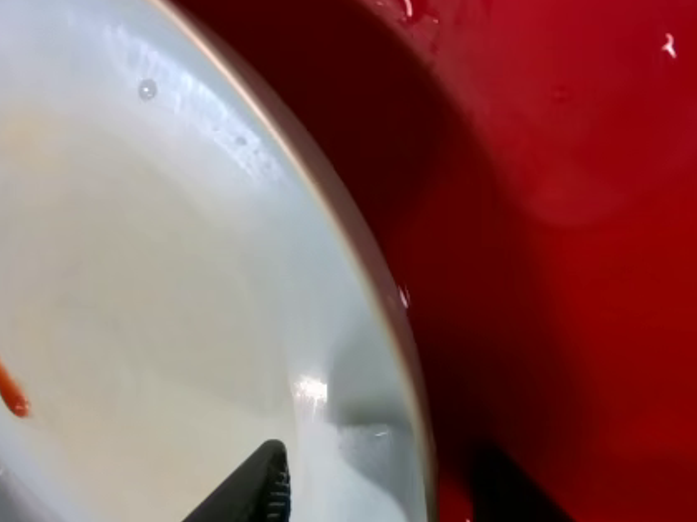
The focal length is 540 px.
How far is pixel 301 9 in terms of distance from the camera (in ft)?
0.27

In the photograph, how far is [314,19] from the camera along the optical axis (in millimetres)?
80

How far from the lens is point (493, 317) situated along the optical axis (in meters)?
0.08

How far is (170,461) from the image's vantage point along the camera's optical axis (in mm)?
123

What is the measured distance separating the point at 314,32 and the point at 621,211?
0.05 m

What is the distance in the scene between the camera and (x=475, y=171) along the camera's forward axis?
0.252 feet

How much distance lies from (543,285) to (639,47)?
0.03 meters

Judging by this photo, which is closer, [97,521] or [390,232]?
[390,232]

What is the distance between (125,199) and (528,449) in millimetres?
86

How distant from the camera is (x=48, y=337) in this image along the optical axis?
0.13 meters

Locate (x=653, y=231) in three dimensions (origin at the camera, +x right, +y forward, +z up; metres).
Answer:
(0.040, 0.068, 0.004)

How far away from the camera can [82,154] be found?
0.11m

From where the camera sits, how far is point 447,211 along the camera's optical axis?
0.265 ft

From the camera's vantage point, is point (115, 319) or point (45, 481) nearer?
point (115, 319)

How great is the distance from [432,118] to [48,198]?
0.271 ft

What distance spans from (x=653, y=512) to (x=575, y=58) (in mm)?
71

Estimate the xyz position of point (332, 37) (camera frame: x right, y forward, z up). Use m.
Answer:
(-0.002, 0.080, 0.033)

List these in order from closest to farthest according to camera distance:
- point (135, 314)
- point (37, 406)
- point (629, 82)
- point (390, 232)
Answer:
point (629, 82)
point (390, 232)
point (135, 314)
point (37, 406)

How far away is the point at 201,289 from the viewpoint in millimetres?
103

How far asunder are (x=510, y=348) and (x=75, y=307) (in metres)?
0.09

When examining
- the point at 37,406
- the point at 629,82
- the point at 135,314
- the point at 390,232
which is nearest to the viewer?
the point at 629,82

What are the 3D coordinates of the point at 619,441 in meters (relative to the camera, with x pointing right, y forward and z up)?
(0.042, 0.080, -0.028)

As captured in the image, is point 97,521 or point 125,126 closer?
point 125,126
